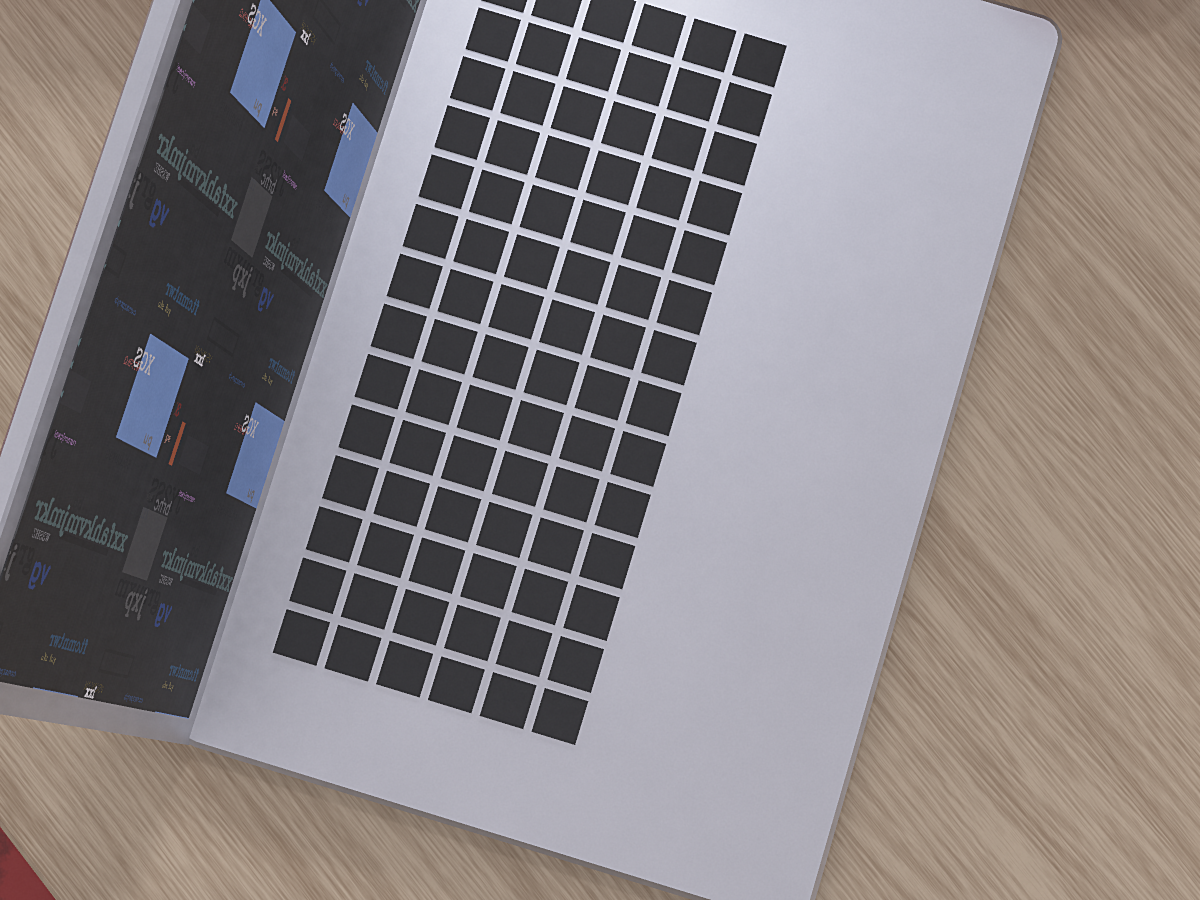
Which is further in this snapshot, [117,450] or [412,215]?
[412,215]

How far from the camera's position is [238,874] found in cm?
86.9

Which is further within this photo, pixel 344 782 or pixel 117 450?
pixel 344 782

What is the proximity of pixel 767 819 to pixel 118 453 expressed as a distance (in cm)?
27.2

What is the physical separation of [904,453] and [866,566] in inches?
1.68

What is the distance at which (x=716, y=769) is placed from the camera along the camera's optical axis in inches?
33.97

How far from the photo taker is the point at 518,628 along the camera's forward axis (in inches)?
34.14

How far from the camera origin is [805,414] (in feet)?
2.882

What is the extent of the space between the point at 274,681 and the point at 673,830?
0.149 m

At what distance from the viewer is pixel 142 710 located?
0.809m

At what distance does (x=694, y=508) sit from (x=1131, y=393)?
165 mm

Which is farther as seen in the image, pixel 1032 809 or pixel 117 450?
pixel 1032 809

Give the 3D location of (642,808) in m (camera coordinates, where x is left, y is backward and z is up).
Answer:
(-0.015, -0.861, -0.125)

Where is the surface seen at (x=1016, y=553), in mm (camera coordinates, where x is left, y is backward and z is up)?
(-149, -885, -37)

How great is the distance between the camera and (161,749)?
87.4cm

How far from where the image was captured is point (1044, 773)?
87.6cm

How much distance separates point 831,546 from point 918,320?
0.286ft

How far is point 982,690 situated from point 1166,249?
0.573ft

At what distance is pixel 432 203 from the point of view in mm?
886

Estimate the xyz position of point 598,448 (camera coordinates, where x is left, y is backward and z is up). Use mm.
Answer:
(1, -875, 1)

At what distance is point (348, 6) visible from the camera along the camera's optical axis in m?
0.816
